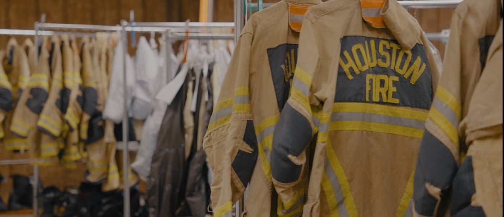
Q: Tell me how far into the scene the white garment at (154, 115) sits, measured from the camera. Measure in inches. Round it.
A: That's 166 inches.
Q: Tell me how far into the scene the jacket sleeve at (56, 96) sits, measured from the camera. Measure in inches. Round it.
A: That's 178 inches.
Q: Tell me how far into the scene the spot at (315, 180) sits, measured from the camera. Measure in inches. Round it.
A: That's 106 inches.
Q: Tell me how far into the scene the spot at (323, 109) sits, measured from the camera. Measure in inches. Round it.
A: That's 106 inches.
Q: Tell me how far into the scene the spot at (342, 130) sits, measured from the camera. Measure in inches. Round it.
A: That's 109 inches.
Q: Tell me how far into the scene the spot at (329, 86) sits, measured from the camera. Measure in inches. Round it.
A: That's 106 inches.
